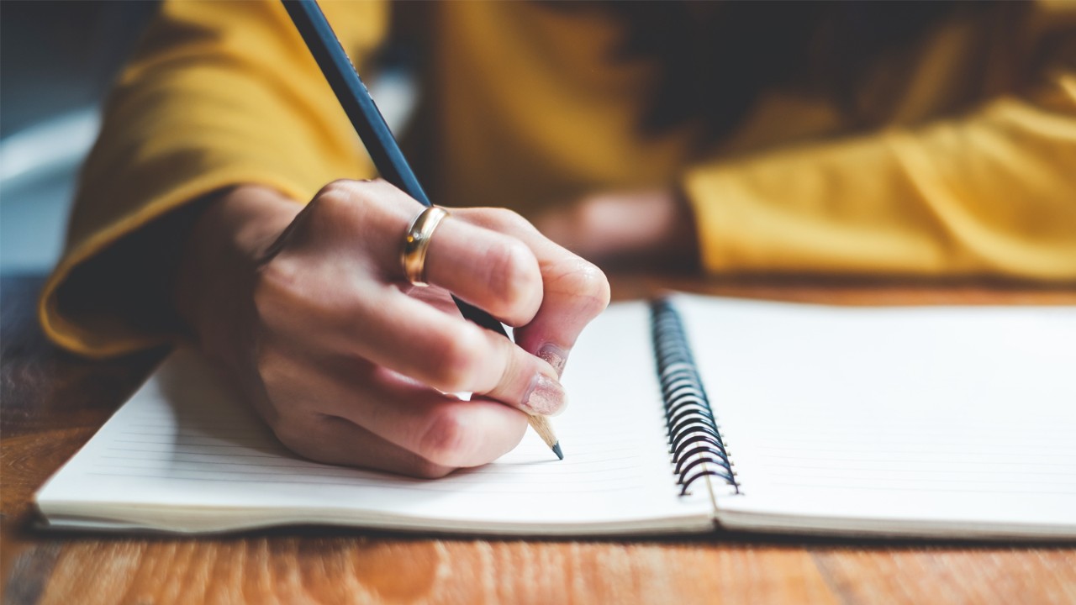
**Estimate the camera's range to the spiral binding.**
Estimated at 274mm.

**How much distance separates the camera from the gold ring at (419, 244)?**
About 230mm.

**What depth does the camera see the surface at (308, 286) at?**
Approximately 236mm.

